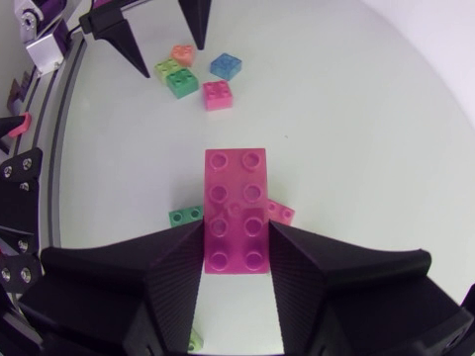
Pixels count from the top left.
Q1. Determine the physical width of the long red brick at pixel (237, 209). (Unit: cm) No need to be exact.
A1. 3 cm

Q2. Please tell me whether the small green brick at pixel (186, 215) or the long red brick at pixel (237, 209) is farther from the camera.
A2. the small green brick

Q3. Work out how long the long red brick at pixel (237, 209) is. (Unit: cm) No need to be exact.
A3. 6 cm

